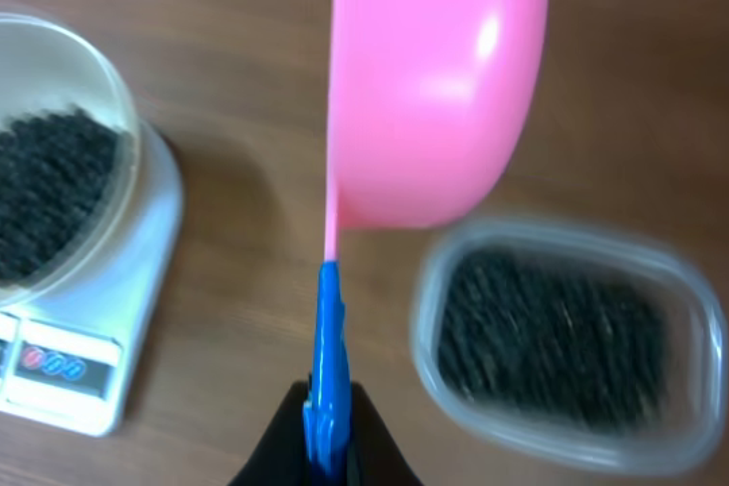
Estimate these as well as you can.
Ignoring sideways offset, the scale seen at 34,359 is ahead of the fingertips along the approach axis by 0.152m.
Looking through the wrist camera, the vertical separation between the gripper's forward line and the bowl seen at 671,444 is 0.117m down.
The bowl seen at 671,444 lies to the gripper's right.
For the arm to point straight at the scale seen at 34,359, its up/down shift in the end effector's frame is 0.115m down.
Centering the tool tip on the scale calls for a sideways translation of 0.192m left.
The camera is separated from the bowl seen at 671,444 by 0.224m.
